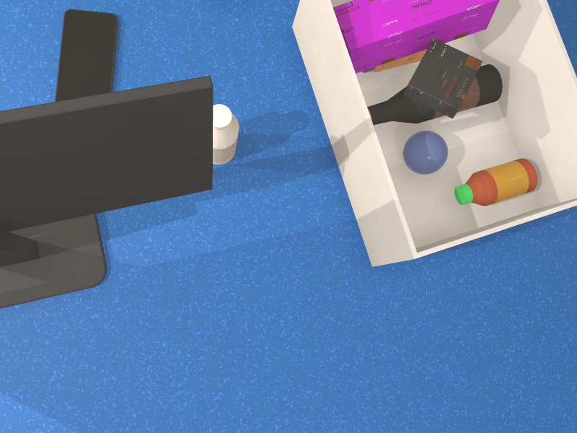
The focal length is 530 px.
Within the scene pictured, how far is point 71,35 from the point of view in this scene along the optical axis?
2.553 ft

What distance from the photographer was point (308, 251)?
78.9cm

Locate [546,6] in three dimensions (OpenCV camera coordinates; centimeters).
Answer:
(34.9, -28.5, 71.3)

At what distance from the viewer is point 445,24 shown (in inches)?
27.59

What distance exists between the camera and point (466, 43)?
0.876 m

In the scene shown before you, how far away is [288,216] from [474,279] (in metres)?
0.309

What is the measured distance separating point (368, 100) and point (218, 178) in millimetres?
268

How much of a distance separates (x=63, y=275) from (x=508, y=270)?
667 mm

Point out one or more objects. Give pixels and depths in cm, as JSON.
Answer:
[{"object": "phone", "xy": [86, 54], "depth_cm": 77.7}, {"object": "bottle", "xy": [223, 134], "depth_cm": 67.4}, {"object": "box", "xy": [443, 78], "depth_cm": 70.5}]

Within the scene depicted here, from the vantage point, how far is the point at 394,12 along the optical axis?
0.694 meters

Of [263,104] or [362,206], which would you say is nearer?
[362,206]

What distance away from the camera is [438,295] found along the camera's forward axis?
80.8 centimetres

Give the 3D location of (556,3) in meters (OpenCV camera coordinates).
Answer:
(0.467, -0.370, 0.917)

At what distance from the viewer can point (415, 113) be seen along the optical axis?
79.1 cm

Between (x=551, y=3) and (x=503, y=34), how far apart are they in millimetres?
189

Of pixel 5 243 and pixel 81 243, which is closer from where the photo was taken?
pixel 5 243

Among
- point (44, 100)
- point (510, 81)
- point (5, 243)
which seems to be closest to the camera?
point (5, 243)

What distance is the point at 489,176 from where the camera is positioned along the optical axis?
0.790 meters
